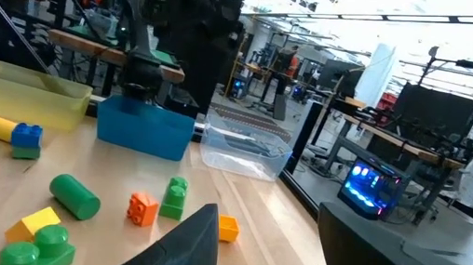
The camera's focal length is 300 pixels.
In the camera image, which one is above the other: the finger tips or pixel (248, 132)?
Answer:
pixel (248, 132)
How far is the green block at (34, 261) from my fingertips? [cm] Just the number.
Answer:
23
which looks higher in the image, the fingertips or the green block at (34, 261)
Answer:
the fingertips
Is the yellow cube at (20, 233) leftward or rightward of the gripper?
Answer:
left
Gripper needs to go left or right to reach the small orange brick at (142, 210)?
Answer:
left
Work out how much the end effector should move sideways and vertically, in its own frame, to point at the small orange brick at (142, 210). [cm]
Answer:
left by 13 / down by 13
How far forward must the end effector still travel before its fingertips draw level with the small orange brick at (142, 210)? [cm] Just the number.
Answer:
23
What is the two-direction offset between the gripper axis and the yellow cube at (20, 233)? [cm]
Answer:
left by 21 / down by 10
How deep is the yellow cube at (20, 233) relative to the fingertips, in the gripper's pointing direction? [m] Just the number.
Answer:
0.14
